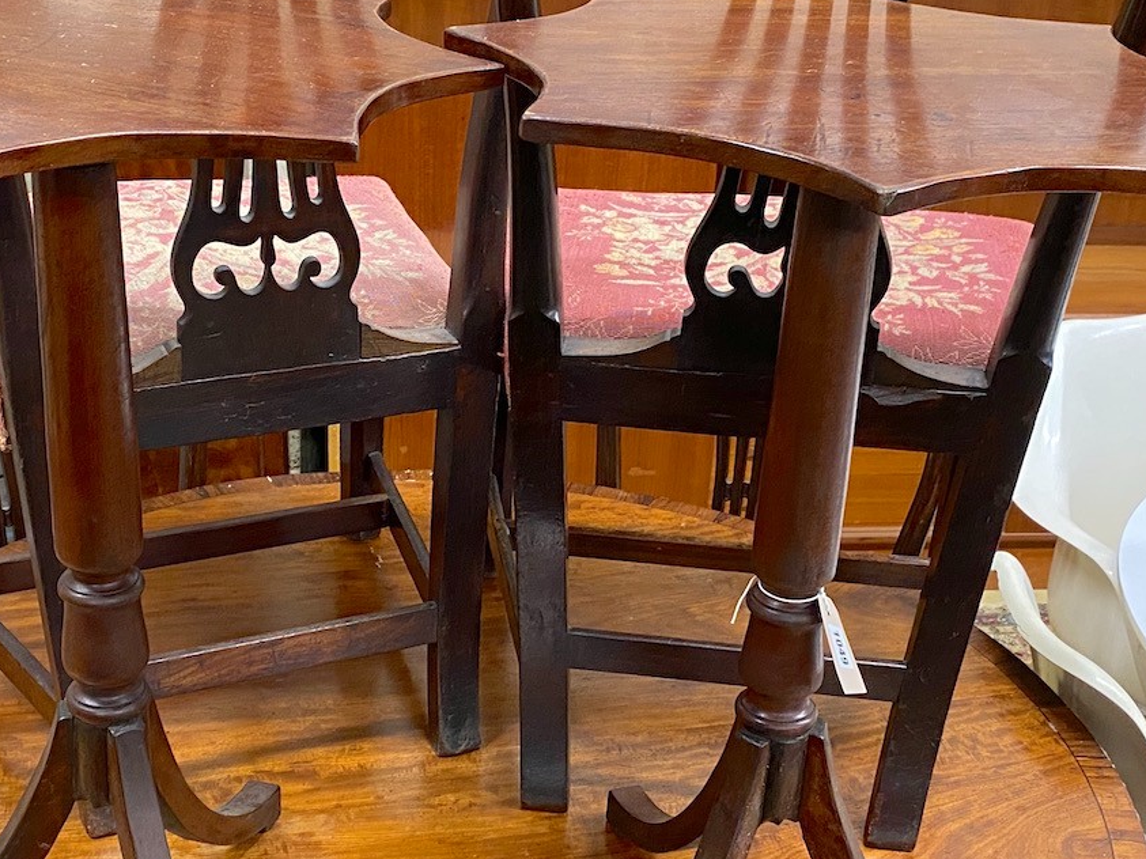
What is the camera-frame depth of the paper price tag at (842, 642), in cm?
99.2
